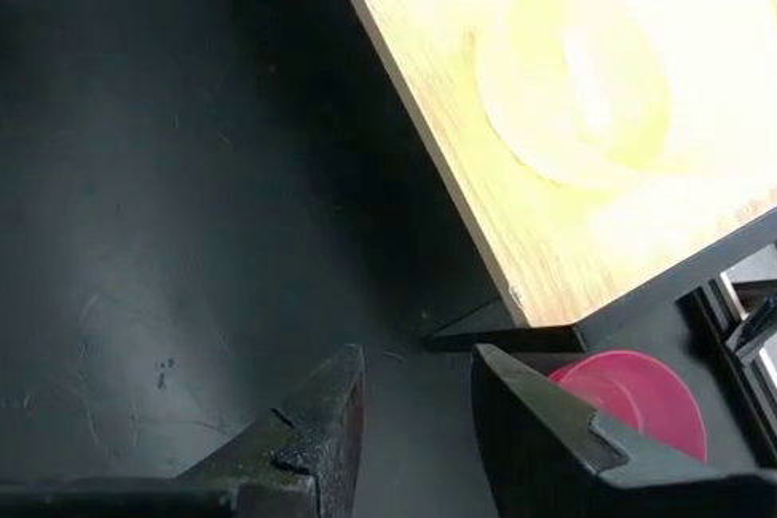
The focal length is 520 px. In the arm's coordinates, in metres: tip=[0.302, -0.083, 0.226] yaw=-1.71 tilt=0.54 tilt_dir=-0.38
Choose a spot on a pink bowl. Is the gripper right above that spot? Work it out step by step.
Pink bowl: pixel (631, 407)
Where the gripper would land: (346, 376)
Offset right in the picture ≈ 0.207 m
Offset up in the picture ≈ -0.021 m
Picture right, in the arm's axes = (cos(yaw), sin(yaw)) = (cos(-1.71), sin(-1.71)) = (-0.139, -0.990)
Picture up, in the arm's axes = (-sin(yaw), cos(yaw)) = (0.990, -0.139)
Move = offset right × picture right + offset up × picture up = 0.207 × (-0.139, -0.990) + (-0.021) × (0.990, -0.139) = (-0.050, -0.202) m
Target = tip + move = (0.302, -0.083) + (-0.050, -0.202) = (0.252, -0.285) m
Distance to move = √((-0.050)² + (-0.202)²) = 0.208 m
Lined up (within 0.02 m)? 0.208 ≥ 0.02, so no
